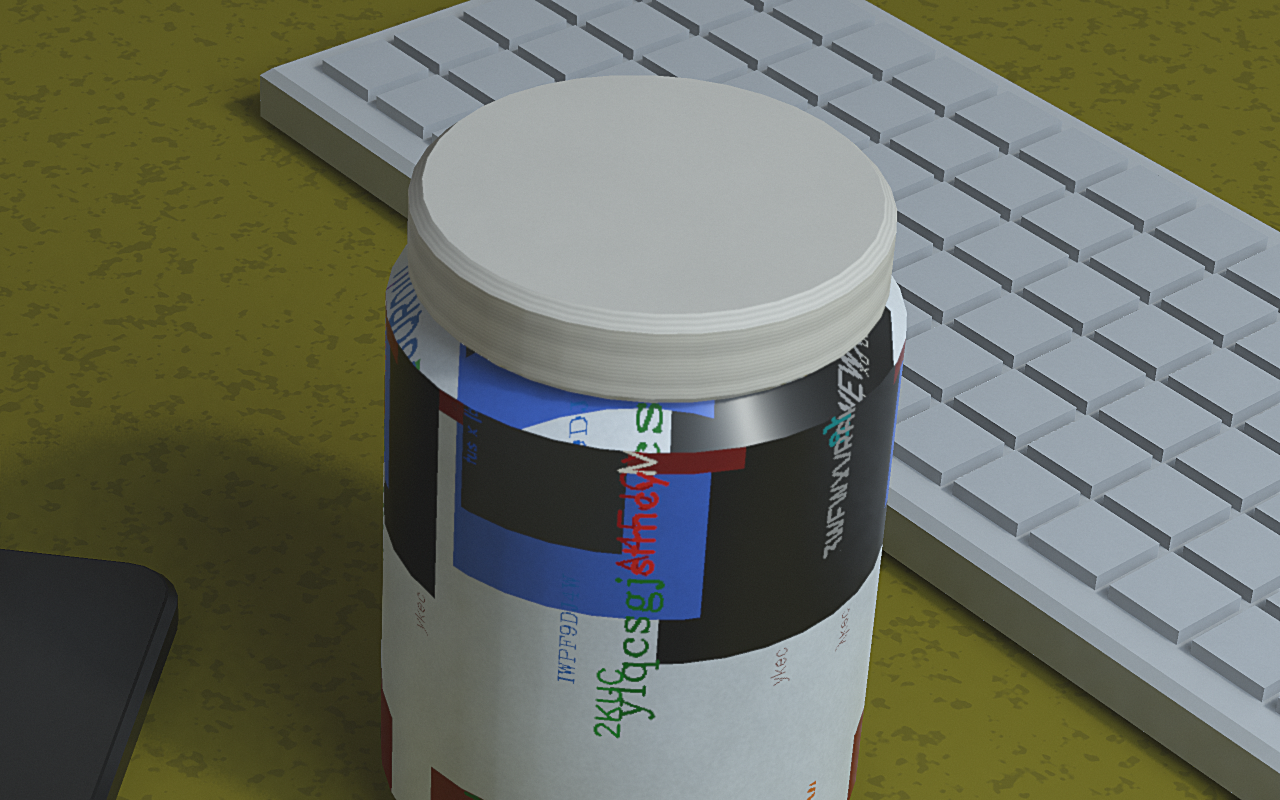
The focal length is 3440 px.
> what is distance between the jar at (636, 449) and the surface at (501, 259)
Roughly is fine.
The distance of the jar at (636, 449) from the surface at (501, 259) is about 0.03 m.
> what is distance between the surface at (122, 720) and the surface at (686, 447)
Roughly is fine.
The distance of the surface at (122, 720) from the surface at (686, 447) is about 0.13 m.
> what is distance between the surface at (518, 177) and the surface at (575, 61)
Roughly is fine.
The distance of the surface at (518, 177) from the surface at (575, 61) is about 0.23 m.
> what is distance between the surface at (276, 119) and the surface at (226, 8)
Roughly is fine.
The distance of the surface at (276, 119) from the surface at (226, 8) is about 0.06 m.
